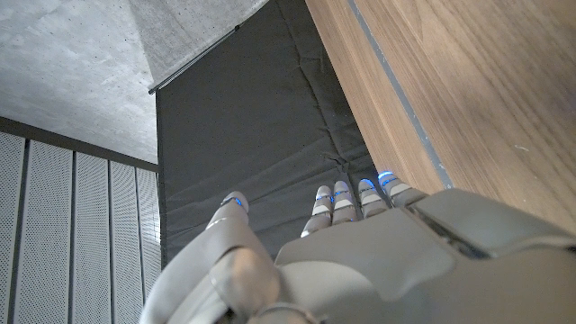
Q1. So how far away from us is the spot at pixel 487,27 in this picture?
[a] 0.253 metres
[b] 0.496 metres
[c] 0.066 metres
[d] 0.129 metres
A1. d

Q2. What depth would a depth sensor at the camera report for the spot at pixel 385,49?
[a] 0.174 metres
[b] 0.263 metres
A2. b

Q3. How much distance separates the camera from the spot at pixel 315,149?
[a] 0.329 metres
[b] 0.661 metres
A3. b

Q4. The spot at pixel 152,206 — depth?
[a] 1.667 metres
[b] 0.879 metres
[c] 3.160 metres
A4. a

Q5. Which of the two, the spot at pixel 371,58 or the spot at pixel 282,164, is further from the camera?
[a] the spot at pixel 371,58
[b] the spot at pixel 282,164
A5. b

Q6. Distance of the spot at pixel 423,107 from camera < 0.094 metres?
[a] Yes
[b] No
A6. b

